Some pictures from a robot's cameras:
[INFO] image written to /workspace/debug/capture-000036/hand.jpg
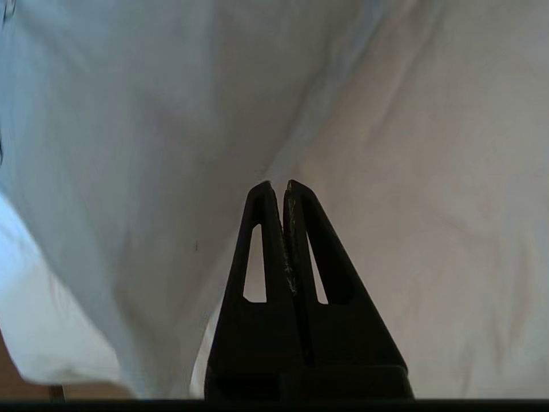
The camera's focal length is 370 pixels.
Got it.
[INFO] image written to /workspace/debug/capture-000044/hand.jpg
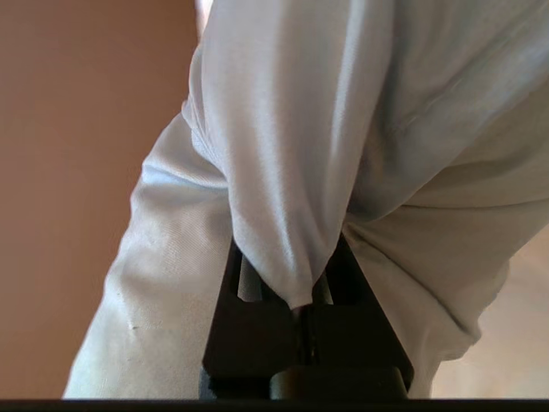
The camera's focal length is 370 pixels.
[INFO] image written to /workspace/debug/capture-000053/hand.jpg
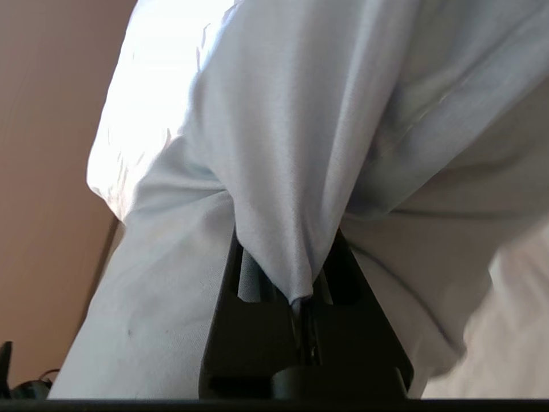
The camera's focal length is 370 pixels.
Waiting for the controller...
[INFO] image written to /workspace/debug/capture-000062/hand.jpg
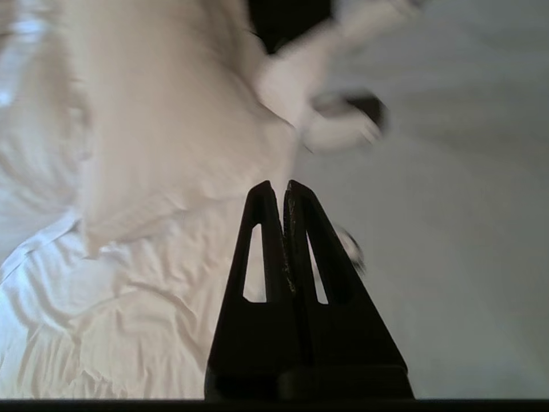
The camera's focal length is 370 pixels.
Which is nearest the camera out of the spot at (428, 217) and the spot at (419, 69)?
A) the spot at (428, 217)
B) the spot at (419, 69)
A)
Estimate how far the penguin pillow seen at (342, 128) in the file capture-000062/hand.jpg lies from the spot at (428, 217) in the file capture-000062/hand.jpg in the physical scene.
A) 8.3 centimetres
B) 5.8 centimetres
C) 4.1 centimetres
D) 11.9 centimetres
D)
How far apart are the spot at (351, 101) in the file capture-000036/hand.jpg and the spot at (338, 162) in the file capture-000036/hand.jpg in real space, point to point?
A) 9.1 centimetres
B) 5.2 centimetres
B)
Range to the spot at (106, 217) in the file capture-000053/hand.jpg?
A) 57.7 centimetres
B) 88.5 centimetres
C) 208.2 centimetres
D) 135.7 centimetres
C)
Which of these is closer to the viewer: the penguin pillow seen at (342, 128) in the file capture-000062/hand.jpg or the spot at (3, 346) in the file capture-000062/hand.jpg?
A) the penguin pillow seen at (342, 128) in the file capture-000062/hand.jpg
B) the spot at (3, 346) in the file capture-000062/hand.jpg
A)
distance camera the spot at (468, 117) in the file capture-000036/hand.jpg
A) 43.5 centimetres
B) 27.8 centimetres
B)
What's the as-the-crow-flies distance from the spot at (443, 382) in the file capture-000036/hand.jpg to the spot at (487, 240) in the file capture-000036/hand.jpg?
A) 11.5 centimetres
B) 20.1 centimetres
A)
